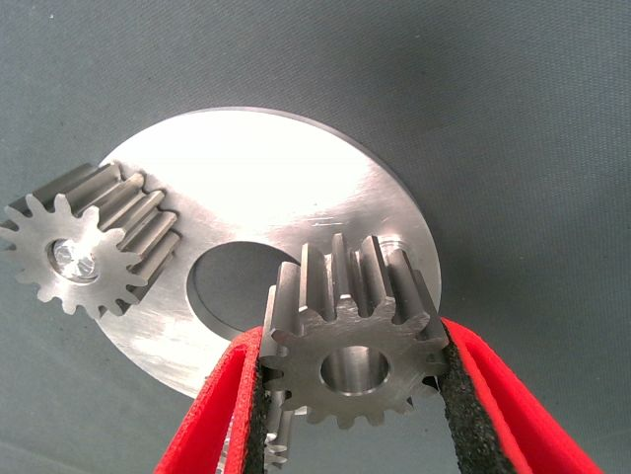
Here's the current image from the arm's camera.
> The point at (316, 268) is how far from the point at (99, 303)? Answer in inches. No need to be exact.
3
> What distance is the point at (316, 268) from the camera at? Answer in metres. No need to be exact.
0.09
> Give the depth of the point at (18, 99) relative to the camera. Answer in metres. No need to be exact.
0.12
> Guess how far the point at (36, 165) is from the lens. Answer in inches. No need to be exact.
5
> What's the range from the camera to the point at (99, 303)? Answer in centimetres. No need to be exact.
11
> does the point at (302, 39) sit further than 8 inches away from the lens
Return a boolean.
False
